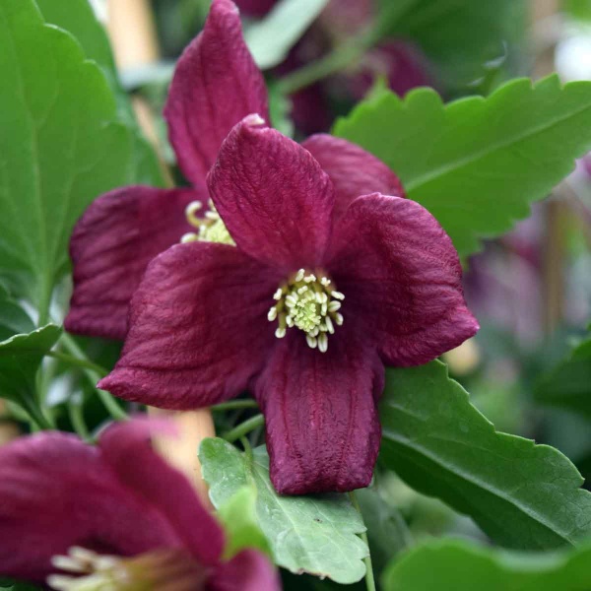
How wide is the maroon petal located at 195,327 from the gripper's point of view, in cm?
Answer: Around 2.4 centimetres, I'd say.
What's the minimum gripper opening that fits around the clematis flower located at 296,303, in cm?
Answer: About 4.5 centimetres, judging by the image.
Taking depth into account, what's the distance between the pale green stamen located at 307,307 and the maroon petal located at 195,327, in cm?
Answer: Looks like 1.7 centimetres.
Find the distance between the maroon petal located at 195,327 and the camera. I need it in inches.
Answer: 6.6 inches, roughly.
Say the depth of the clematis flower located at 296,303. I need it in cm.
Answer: 17.4 centimetres.
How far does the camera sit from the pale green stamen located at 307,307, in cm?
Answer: 17.3 centimetres or so.
